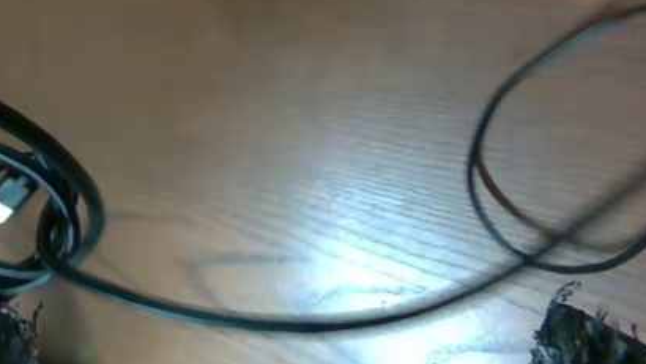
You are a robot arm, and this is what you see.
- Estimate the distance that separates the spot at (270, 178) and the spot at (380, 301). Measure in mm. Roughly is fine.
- 112 mm
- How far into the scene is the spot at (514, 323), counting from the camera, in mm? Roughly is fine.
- 324 mm
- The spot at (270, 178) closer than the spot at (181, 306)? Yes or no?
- yes
